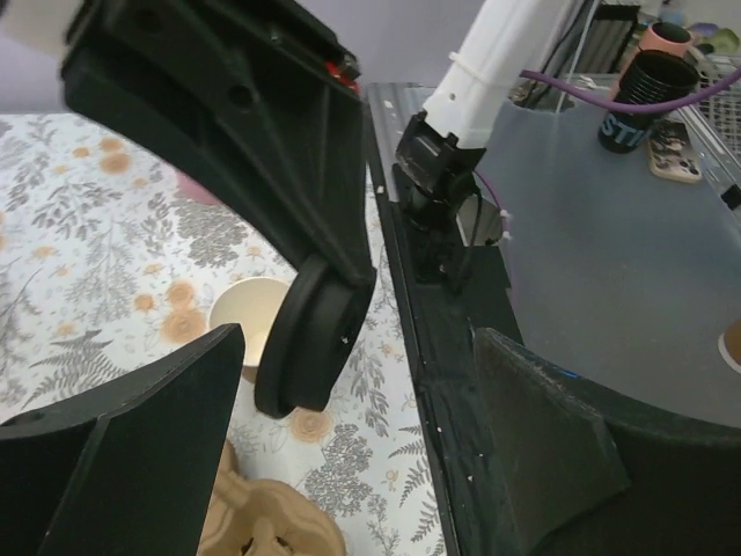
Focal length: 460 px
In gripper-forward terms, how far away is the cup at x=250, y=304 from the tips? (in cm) That'd be 17.2 cm.
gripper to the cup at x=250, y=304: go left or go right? Left, no doubt.
